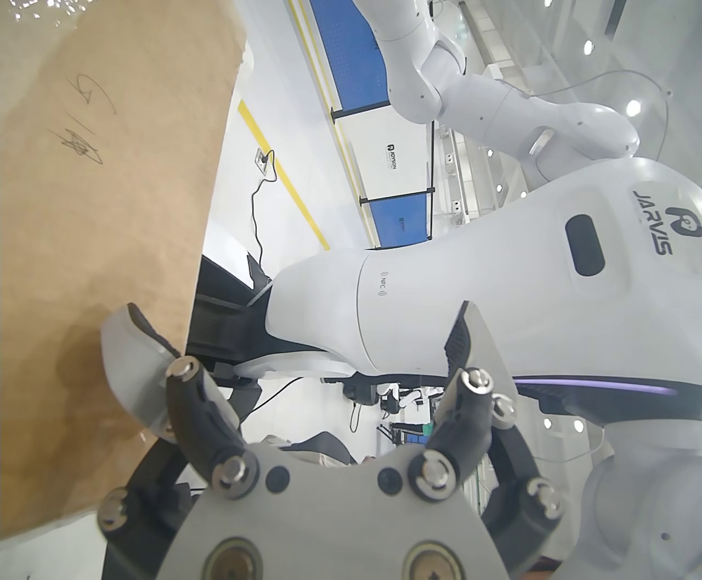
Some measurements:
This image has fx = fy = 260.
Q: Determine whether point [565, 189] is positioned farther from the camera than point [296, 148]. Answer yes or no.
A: No.
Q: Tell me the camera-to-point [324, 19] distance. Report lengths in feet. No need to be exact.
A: 7 ft.
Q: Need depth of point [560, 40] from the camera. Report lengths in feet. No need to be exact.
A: 13 ft.
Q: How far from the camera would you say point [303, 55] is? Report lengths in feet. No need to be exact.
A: 8 ft.
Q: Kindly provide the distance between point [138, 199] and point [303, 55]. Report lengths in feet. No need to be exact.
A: 10 ft.
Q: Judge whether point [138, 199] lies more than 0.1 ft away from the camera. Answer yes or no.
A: Yes.
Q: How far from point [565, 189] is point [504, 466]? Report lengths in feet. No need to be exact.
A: 1 ft.
